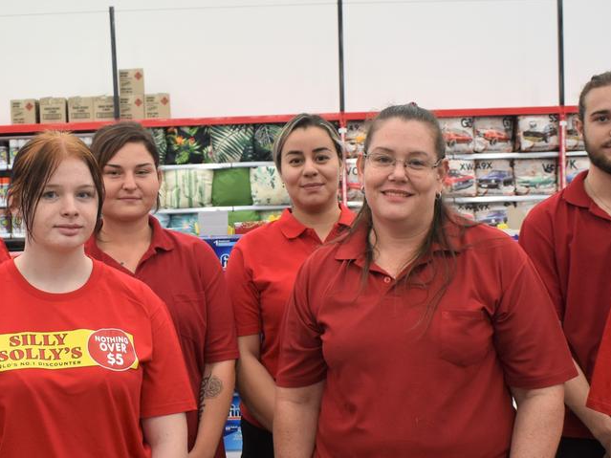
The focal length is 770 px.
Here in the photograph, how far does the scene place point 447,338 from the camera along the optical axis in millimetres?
1577

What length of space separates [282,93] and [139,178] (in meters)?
5.87

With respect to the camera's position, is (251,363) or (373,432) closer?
(373,432)

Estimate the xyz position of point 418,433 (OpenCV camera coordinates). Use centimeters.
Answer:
(22, 41, 157)

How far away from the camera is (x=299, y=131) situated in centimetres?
234

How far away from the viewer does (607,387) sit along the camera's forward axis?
1.79 meters

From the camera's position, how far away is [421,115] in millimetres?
1734

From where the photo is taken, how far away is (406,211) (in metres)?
1.67

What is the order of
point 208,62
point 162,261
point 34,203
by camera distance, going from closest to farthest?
1. point 34,203
2. point 162,261
3. point 208,62

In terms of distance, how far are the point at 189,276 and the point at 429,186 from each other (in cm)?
71

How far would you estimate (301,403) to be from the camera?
5.87ft

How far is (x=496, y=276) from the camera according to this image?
1.64m

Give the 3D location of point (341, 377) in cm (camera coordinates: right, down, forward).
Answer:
(8, 32, 165)

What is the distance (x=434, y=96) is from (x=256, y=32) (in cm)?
188

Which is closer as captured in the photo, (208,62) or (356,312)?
(356,312)

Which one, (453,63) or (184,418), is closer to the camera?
(184,418)

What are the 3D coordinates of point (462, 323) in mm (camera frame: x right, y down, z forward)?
(311, 191, 1590)

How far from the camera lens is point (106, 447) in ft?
4.67

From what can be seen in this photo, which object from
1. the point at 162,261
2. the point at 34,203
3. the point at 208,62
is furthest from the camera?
the point at 208,62

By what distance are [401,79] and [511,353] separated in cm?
654

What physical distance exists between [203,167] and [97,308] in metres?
4.87

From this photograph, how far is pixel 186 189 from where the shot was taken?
6.26m

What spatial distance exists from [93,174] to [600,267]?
4.76 ft
